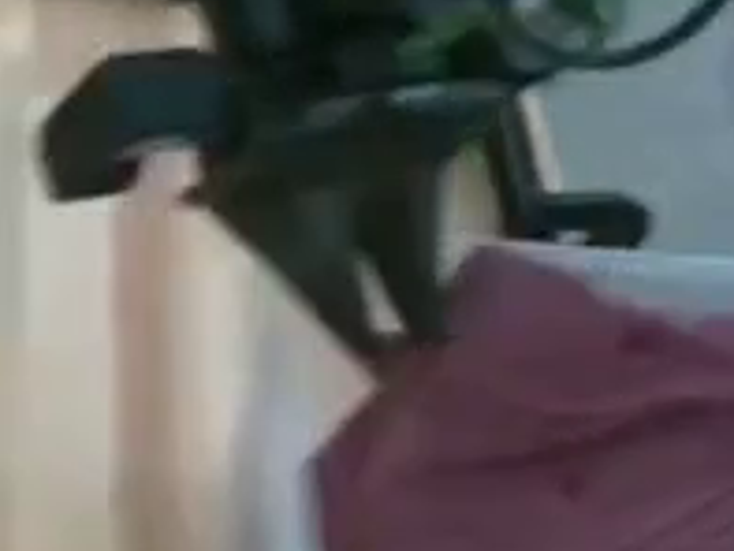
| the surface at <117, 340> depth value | 22.0 inches |
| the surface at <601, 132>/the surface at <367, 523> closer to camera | The surface at <367, 523> |
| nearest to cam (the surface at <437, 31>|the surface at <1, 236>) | The surface at <437, 31> |
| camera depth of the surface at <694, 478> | 14.9 inches |
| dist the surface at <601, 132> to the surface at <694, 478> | 81.2 inches |
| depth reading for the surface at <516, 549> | 15.1 inches |
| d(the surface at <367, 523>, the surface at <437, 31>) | 6.1 inches |
